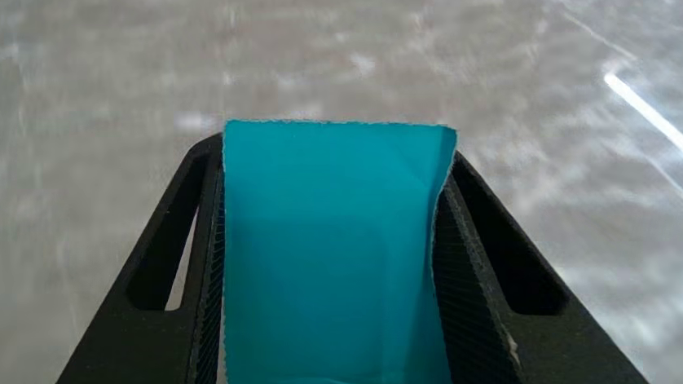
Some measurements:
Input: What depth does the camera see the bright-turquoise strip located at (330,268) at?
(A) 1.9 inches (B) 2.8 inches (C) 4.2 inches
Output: (C)
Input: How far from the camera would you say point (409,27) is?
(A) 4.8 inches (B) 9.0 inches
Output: (B)
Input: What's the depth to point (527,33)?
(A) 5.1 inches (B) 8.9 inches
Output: (B)
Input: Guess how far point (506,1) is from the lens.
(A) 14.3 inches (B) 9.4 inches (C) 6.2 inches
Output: (B)
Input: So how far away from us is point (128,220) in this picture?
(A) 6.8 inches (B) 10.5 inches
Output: (A)
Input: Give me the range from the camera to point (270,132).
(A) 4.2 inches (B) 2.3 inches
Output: (A)
